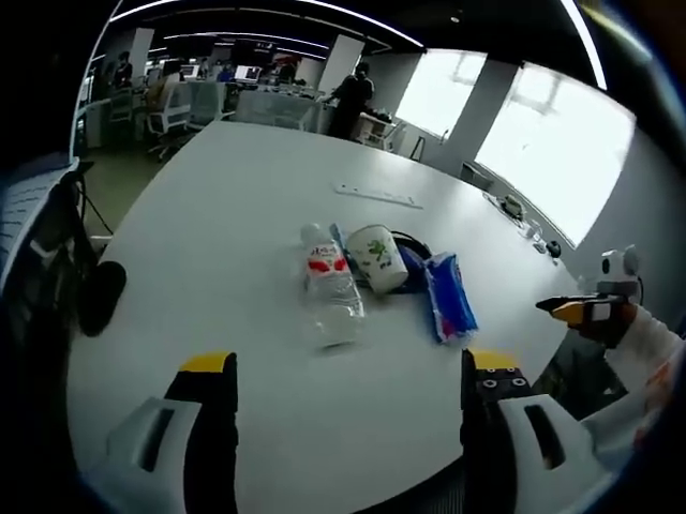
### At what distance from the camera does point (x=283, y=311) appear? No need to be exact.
Looks like 25 centimeters.

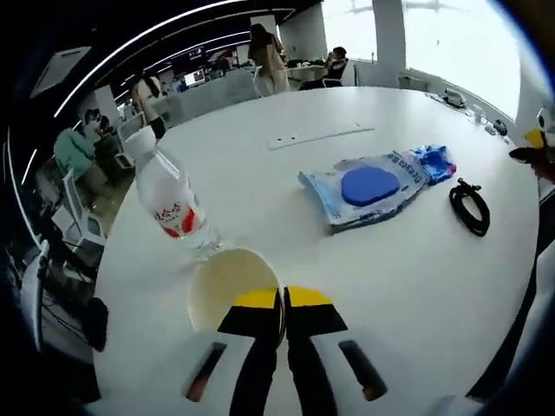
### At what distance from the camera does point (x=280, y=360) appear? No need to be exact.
Looks like 13 centimeters.

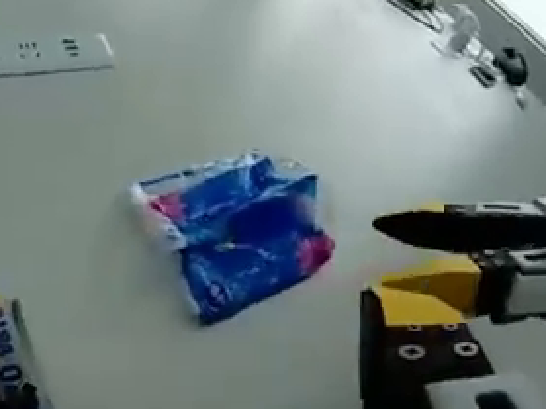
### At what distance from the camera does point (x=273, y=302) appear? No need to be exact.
Looks like 28 centimeters.

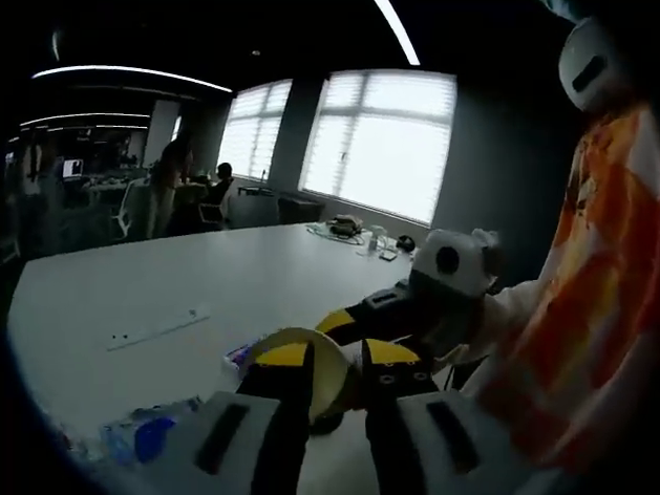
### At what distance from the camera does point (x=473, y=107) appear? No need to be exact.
Looks like 157 centimeters.

